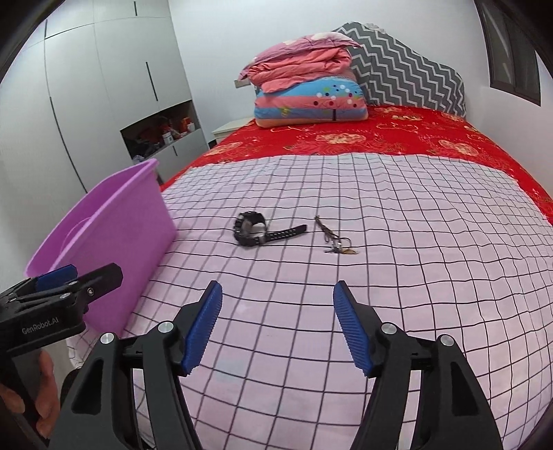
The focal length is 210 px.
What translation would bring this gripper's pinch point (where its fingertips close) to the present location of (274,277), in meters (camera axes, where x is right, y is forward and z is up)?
(-0.007, 0.201, -0.028)

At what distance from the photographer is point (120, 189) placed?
27.6 cm

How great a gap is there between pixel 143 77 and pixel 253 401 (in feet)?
7.553

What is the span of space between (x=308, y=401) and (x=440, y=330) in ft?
0.620

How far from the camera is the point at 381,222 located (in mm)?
374

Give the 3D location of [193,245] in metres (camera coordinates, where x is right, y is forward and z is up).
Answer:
(-0.178, 0.423, -0.020)

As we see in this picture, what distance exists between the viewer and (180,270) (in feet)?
1.217

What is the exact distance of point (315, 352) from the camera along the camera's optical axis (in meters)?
0.227

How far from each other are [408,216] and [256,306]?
338 mm

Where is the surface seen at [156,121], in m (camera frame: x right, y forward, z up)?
(-1.427, 1.940, 1.348)

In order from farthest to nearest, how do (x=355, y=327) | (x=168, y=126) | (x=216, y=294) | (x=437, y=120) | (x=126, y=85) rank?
(x=168, y=126) > (x=126, y=85) > (x=437, y=120) > (x=216, y=294) > (x=355, y=327)

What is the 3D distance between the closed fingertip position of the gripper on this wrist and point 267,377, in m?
0.157

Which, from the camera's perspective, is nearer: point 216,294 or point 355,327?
point 355,327

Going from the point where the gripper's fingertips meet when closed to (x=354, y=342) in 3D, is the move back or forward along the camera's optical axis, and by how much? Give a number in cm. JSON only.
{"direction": "back", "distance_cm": 4.9}

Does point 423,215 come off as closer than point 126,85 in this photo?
Yes

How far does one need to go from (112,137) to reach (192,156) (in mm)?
1023

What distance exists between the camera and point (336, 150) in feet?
2.310

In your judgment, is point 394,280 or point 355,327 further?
point 394,280

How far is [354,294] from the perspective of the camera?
0.915 ft

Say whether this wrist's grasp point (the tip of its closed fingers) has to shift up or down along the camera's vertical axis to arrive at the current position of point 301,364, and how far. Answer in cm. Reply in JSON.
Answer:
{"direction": "down", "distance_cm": 11.6}

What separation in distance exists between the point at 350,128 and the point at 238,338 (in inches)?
40.38

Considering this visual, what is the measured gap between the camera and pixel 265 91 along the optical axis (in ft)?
3.111

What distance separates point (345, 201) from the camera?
0.447 m

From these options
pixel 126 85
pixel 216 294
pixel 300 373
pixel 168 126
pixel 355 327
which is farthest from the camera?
pixel 168 126

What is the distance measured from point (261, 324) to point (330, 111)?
1068mm

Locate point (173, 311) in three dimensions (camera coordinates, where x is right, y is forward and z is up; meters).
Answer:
(-0.171, 0.303, -0.123)

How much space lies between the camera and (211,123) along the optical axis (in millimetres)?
2114
